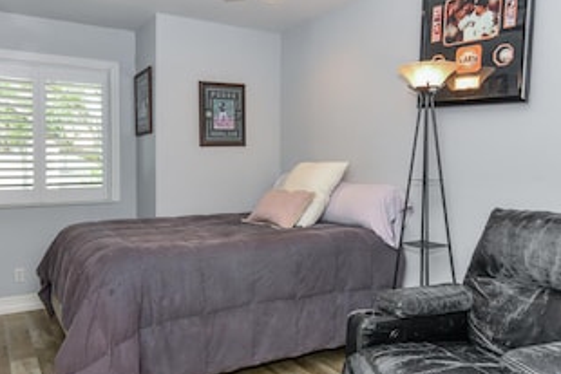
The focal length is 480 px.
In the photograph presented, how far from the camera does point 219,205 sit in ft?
14.7

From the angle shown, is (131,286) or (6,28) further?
(6,28)

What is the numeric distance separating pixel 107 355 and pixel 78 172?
8.39 ft

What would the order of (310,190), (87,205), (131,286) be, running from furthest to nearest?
(87,205) → (310,190) → (131,286)

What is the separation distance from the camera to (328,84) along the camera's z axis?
4.21m

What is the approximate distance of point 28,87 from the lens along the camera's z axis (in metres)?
4.00

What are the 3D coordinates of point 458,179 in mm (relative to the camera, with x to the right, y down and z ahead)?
(1111, -37, 3158)

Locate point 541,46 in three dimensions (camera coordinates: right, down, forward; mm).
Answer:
(1365, -738, 2706)

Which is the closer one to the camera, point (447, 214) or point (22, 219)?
point (447, 214)

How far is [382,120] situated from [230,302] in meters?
1.87

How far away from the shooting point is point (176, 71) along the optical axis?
418cm

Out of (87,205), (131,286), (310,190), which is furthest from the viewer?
(87,205)

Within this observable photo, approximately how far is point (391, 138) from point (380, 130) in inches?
5.0

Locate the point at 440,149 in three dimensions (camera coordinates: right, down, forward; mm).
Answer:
(1031, -241, 3267)

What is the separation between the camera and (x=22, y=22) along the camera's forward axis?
3.99m

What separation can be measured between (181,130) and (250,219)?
115 cm

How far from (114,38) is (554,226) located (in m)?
3.92

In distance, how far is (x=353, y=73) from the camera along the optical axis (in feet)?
12.9

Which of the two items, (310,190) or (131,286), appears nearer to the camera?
(131,286)

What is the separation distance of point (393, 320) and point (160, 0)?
298cm

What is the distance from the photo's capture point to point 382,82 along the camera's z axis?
3.66 m

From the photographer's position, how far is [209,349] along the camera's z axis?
2.50 meters

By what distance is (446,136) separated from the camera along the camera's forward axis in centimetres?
324
